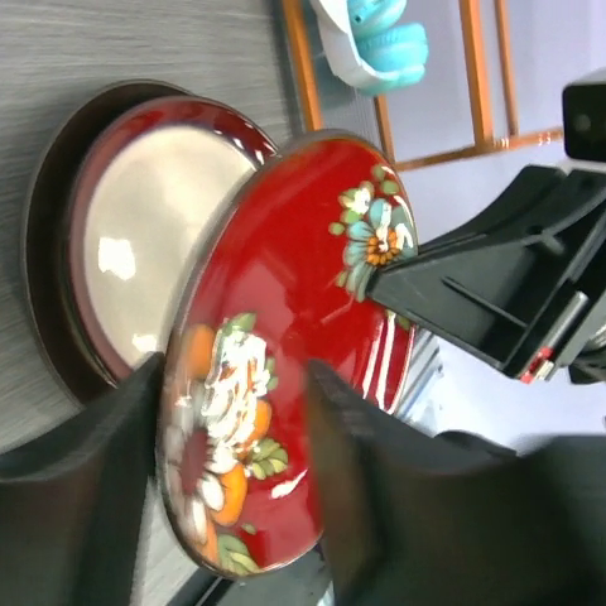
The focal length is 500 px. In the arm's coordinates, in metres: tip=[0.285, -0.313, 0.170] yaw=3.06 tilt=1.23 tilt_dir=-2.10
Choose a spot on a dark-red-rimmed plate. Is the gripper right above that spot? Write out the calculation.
Dark-red-rimmed plate: pixel (173, 158)
Going straight down, the gripper lands at: (223, 366)
Error right in the picture ~ 0.080 m, ignoring height (the point only appears left of the landing spot because of the viewpoint)
Error up in the picture ~ 0.128 m
Picture right, in the arm's axes = (cos(yaw), sin(yaw)) = (cos(3.06), sin(3.06)) = (-0.997, 0.082)
Picture up, in the arm's axes = (-sin(yaw), cos(yaw)) = (-0.082, -0.997)
Move = error right * picture right + error up * picture up = 0.080 * (-0.997, 0.082) + 0.128 * (-0.082, -0.997) = (-0.090, -0.121) m
Goal = tip + move = (0.285, -0.313) + (-0.090, -0.121) = (0.195, -0.434) m
Length of the move = sqrt((-0.090)**2 + (-0.121)**2) = 0.151 m
Lined up (within 0.02 m)? 0.151 >= 0.02, so no
